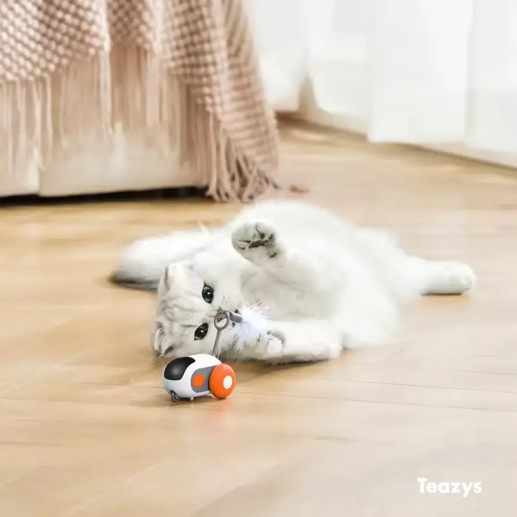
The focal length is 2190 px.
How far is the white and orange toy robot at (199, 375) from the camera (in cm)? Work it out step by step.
Edge pixels: (162, 379), (235, 375)
True span ≈ 8.6 cm
Span in pixels = √((235 - 162)² + (379 - 375)²) = 73 px
Distance = focal length · true span / span in pixels = 2190 · 8.6 / 73 = 258.0 cm
